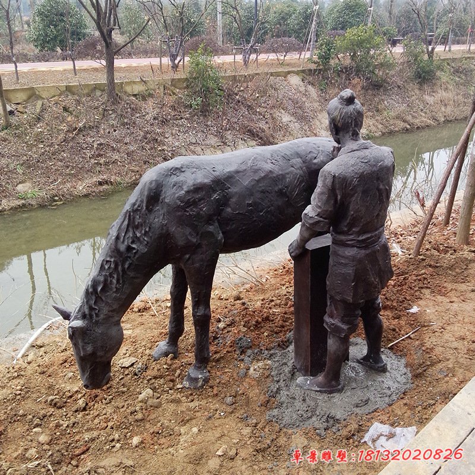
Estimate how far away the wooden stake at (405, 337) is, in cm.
440.6
